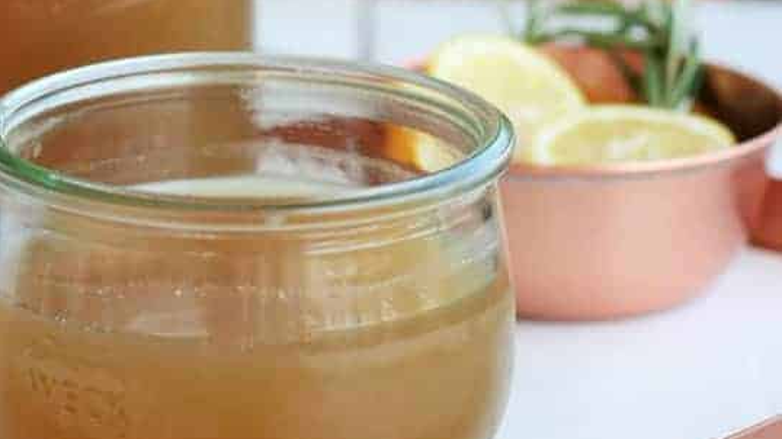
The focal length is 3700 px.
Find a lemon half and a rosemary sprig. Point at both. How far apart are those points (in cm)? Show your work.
Lemon half: at (625, 135), depth ~ 91.1 cm
Rosemary sprig: at (628, 29), depth ~ 97.4 cm
Difference across the image ~ 2.6 cm
Depth difference = 97.4 - 91.1 = 6.3 cm
Distance = sqrt(difference across the image**2 + depth difference**2) = sqrt(2.6**2 + 6.3**2) = 6.8 cm
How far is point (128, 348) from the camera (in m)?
0.727
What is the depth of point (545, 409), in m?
0.830
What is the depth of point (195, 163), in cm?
83.3
